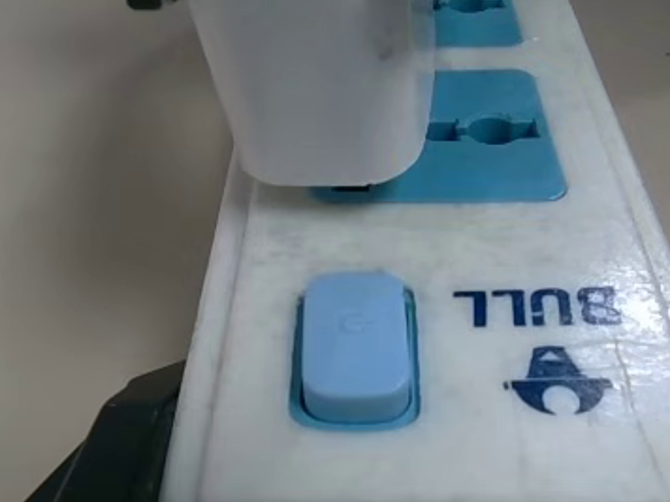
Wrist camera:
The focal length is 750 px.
Guess how far the charger @ [305, 21] is from the lens. Measure in millimeters. Roughly is fine.
75 millimetres.
Guess how far the surface at [68, 328] is from the lens. Measure in millimeters. Roughly is fine.
128 millimetres.
Guess how far the surface at [57, 108] is from the lens. Measure in millimeters. Roughly is fine.
180 millimetres.
Guess how far the surface at [123, 397] is from the lens. Measure in millimeters. Roughly is fine.
82 millimetres.
Guess how far the blue switch @ [360, 352] is from the lens. Measure in millimeters. Roughly is fine.
75 millimetres.
